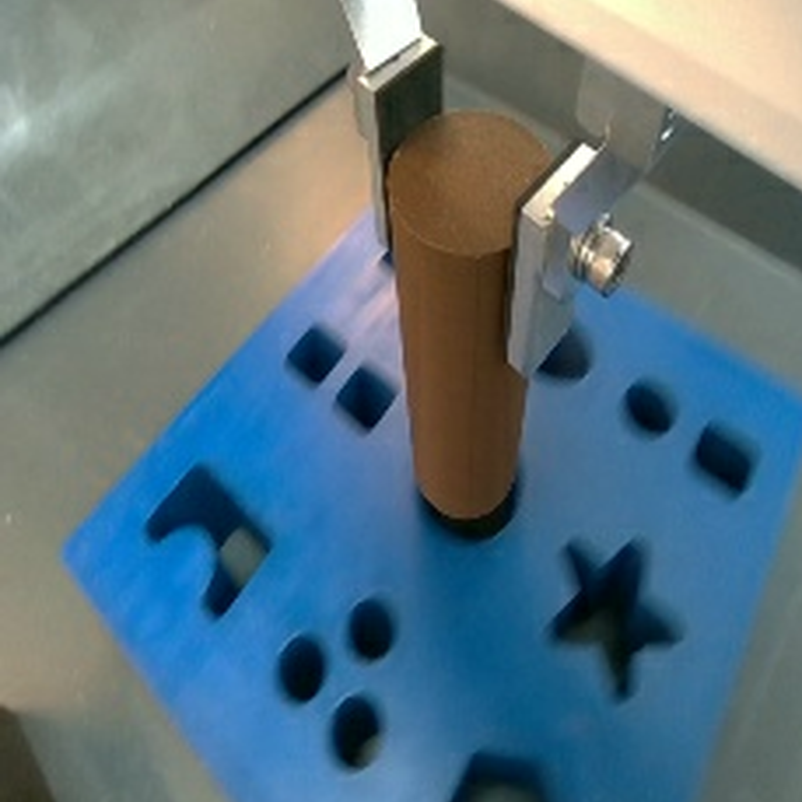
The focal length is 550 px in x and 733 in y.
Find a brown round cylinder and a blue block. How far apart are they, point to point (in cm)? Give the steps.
Brown round cylinder: at (457, 187), depth ≈ 12.7 cm
Blue block: at (341, 660), depth ≈ 19.6 cm
Difference in the image plane ≈ 11.5 cm
Depth difference = 19.6 - 12.7 = 6.9 cm
Total distance = sqrt(difference in the image plane^2 + depth difference^2) = sqrt(11.5^2 + 6.9^2) = 13.4 cm
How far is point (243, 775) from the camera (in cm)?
18.0
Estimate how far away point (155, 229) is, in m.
0.386
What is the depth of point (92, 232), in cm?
36.4
